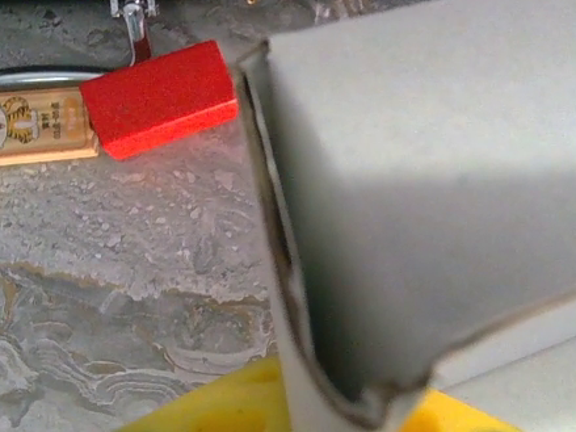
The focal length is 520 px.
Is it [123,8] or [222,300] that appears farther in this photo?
[222,300]

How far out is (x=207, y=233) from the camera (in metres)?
0.24

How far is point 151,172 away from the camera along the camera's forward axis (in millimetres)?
241

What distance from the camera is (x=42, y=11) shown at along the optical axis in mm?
238

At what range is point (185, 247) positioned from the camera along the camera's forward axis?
0.789 ft

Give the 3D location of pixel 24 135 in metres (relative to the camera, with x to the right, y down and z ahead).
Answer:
(-0.112, -0.034, 0.221)

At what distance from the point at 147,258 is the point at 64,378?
2.45 inches

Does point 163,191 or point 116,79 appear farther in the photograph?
point 163,191

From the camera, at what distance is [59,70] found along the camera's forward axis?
228 mm

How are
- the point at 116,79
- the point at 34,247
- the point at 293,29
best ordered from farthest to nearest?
the point at 293,29 → the point at 34,247 → the point at 116,79

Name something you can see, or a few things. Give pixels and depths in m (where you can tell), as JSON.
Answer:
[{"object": "thin cardboard", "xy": [470, 177]}, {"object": "red block", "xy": [162, 99], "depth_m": 0.214}, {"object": "wooden tag", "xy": [17, 128], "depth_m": 0.221}]

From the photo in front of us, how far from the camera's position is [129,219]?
0.782 ft

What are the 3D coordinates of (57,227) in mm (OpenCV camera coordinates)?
(-104, 5, 234)

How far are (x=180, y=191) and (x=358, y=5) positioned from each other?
13.1 centimetres

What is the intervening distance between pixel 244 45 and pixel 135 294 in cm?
12.9

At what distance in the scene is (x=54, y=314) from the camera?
0.760 ft

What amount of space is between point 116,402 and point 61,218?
85mm

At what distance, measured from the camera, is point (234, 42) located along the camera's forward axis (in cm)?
25.0
